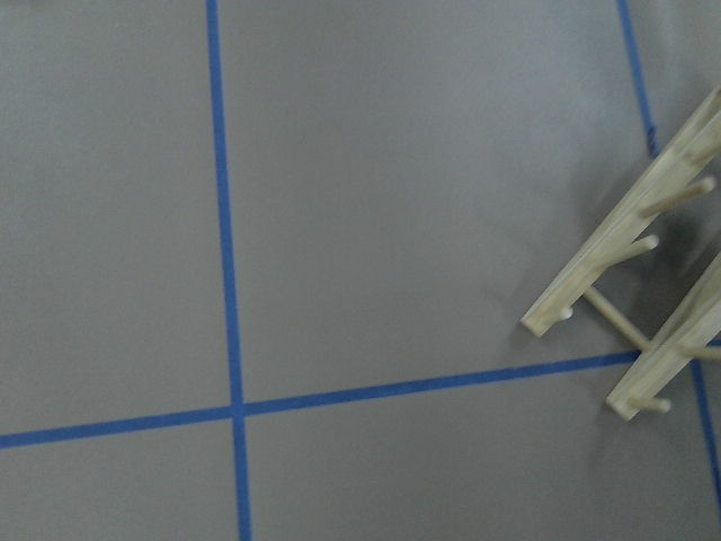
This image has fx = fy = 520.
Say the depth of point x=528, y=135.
19.1 inches
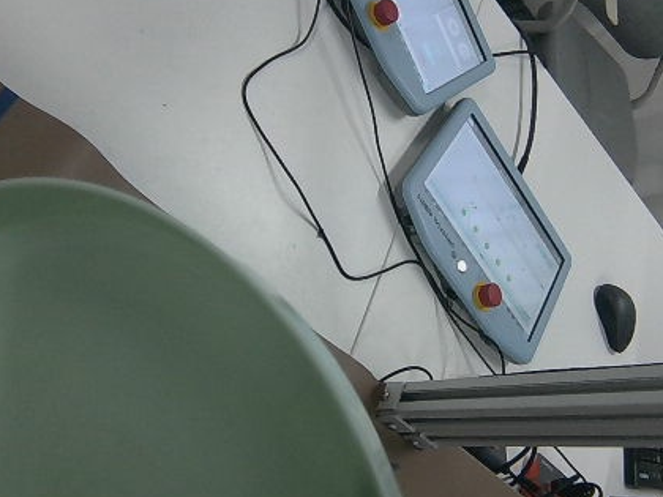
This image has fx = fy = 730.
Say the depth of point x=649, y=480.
43.9 inches
